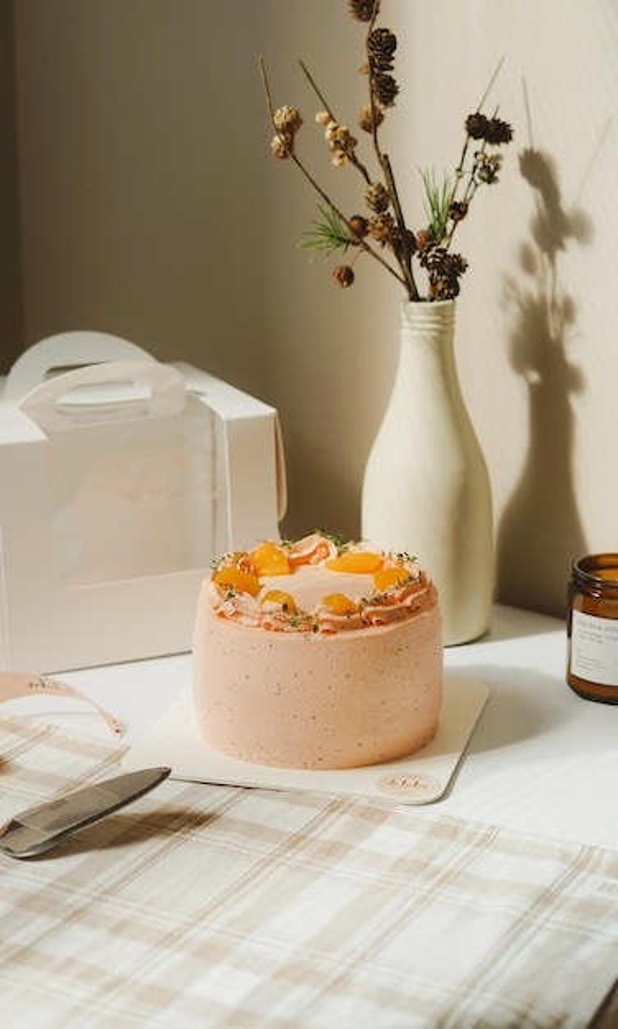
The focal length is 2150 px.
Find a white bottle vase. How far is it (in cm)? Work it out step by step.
Position in the image: (434, 475)
Edges: (411, 304), (454, 643)
Apparent span = sqrt((454 - 411)**2 + (643 - 304)**2) = 342 px
Real span ~ 25.8 cm
Depth = focal length * real span / apparent span = 2150 * 25.8 / 342 = 162.2 cm
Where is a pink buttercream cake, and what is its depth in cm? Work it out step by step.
Position in the image: (316, 655)
Edges: (194, 655), (441, 655)
Apparent span = 441 - 194 = 247 px
Real span ~ 16.4 cm
Depth = focal length * real span / apparent span = 2150 * 16.4 / 247 = 142.8 cm
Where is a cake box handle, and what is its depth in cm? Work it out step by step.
Position in the image: (106, 395)
Edges: (20, 406), (183, 385)
Apparent span = sqrt((183 - 20)**2 + (406 - 385)**2) = 164 px
Real span ~ 12.6 cm
Depth = focal length * real span / apparent span = 2150 * 12.6 / 164 = 165.2 cm
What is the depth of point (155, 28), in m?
2.003
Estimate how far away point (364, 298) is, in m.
1.846
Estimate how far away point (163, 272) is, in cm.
207.1
